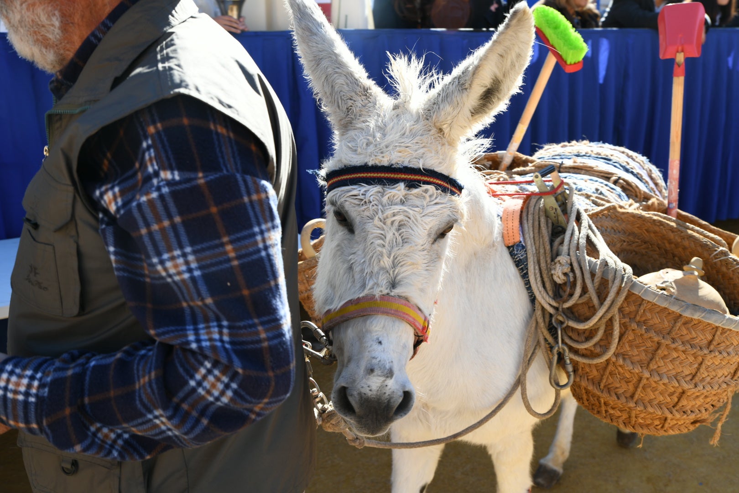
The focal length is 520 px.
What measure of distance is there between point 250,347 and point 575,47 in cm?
265

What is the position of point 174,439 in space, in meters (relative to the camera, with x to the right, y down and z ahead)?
(-0.32, 0.31, 0.84)

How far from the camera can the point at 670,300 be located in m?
1.45

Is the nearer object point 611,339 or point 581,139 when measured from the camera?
point 611,339

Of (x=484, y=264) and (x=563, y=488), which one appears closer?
(x=484, y=264)

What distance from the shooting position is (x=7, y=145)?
3150 millimetres

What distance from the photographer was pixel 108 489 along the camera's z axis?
99cm

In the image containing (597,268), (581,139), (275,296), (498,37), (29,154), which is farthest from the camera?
(581,139)

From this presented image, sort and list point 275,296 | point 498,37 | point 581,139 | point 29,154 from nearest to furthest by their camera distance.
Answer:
point 275,296
point 498,37
point 29,154
point 581,139

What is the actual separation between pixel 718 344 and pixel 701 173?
201 inches

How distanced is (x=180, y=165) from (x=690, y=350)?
1459 millimetres

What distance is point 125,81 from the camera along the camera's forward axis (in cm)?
82

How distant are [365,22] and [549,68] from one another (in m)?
1.70

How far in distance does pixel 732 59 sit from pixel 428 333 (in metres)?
5.82

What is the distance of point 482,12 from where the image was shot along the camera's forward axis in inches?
196

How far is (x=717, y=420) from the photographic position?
10.5 ft

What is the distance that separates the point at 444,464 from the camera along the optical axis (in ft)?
9.59

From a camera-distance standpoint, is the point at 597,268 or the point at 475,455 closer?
the point at 597,268

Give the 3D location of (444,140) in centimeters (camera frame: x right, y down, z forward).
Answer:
(19, -27, 134)

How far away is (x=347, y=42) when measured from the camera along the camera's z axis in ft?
12.8

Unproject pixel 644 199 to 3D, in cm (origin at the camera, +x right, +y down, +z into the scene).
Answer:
(144, -25, 272)

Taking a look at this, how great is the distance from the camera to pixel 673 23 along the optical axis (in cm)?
269

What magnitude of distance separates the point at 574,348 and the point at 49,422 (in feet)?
4.78
